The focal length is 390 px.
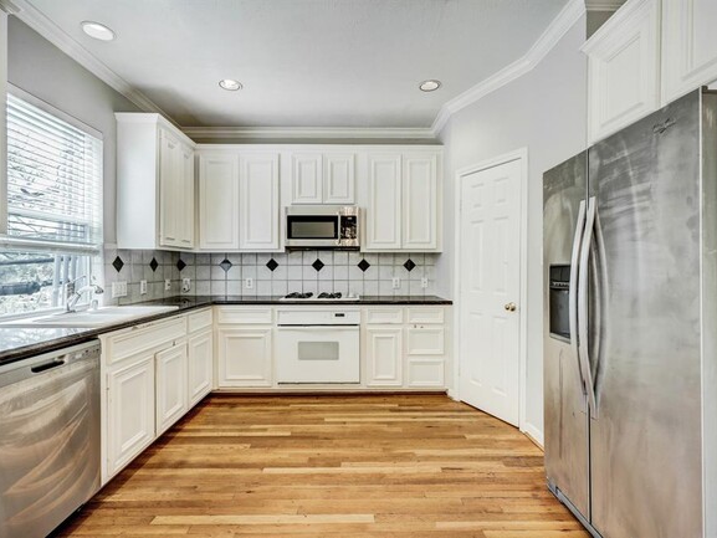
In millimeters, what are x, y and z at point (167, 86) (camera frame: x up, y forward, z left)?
(1465, 3137, 1536)

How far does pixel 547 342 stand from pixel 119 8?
9.62ft

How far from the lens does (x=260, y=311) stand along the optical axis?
361cm

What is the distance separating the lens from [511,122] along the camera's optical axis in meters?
2.93

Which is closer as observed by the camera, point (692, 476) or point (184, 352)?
point (692, 476)

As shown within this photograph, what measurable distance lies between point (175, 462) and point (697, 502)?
2.49 metres

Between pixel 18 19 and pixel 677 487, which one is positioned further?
pixel 18 19

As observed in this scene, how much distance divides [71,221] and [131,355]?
1047mm

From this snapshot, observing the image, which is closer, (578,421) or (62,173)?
(578,421)

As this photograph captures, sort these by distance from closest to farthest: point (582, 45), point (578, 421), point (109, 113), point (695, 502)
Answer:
1. point (695, 502)
2. point (578, 421)
3. point (582, 45)
4. point (109, 113)

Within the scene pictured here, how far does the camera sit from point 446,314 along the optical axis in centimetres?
362

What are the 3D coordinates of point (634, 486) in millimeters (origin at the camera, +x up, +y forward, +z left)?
(-762, 1377, -966)

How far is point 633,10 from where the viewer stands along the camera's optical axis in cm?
164

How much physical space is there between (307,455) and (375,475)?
48cm

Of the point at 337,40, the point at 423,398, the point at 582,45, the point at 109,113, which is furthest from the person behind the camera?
the point at 423,398

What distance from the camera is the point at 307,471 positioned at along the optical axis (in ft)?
7.48

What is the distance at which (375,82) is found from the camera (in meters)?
3.08

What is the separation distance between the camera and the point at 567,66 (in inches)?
91.7

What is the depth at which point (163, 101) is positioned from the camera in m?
3.43

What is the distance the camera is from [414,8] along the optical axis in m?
2.20

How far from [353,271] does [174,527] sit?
9.10ft

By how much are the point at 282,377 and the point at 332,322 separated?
0.69 metres

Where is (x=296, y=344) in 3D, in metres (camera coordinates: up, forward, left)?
(-0.70, 3.61, 0.57)
